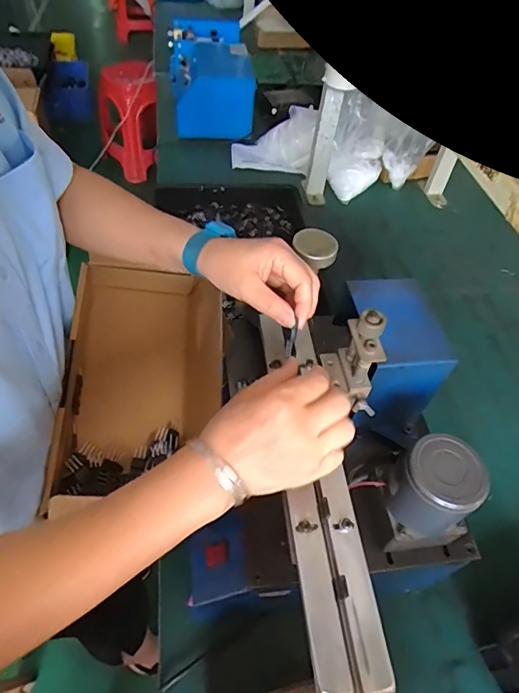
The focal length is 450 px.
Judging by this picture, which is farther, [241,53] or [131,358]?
[241,53]

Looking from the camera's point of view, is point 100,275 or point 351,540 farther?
point 100,275

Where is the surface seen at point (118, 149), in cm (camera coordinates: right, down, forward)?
(-80.8, -112.6, 258.9)

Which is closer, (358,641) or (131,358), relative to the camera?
(358,641)

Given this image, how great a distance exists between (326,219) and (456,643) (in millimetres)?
982

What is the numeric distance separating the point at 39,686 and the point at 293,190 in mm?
1392

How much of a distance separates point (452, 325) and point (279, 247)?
0.672m

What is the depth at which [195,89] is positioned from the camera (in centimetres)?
134.1

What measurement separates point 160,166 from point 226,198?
1.397 feet

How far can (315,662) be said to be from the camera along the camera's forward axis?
32.5cm

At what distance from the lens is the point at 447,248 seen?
1250 mm

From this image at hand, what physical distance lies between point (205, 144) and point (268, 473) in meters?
1.385

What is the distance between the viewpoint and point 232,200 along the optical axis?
1176 millimetres

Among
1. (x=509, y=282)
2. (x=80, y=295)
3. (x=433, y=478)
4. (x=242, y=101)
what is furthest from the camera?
(x=242, y=101)

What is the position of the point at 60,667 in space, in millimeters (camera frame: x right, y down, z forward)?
(-506, 815, 1149)

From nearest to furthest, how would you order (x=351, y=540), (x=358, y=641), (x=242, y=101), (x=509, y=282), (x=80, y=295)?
(x=358, y=641) < (x=351, y=540) < (x=80, y=295) < (x=509, y=282) < (x=242, y=101)

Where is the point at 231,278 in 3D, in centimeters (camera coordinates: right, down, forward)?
(-2.6, -6.4, 42.5)

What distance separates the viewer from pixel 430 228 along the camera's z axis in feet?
4.258

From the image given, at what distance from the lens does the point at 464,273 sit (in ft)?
3.813

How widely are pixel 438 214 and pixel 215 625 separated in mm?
1213

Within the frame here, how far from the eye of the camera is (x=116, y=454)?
1.831 ft

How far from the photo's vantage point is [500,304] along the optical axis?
3.523 feet

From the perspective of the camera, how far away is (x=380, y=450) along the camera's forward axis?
22.20 inches
